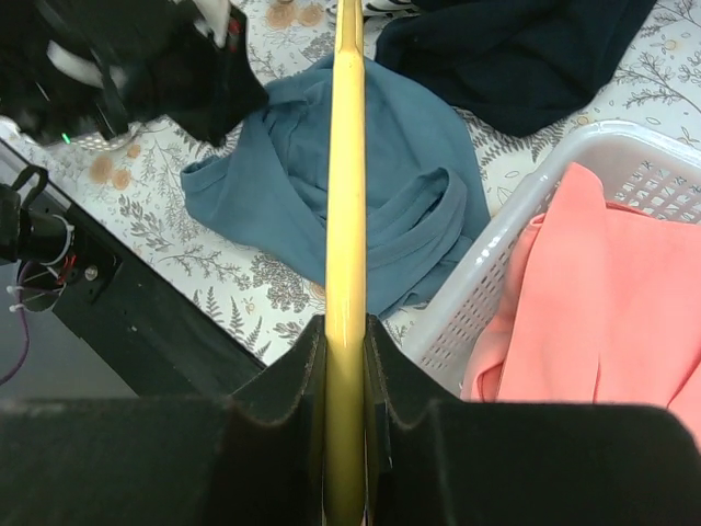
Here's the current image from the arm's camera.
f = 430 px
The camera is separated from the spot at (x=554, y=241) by 283 mm.
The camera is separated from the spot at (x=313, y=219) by 410 mm.
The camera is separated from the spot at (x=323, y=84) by 426 mm.
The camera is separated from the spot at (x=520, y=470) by 30 mm.
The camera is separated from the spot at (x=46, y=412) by 34 mm.
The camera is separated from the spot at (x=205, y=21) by 264 mm.
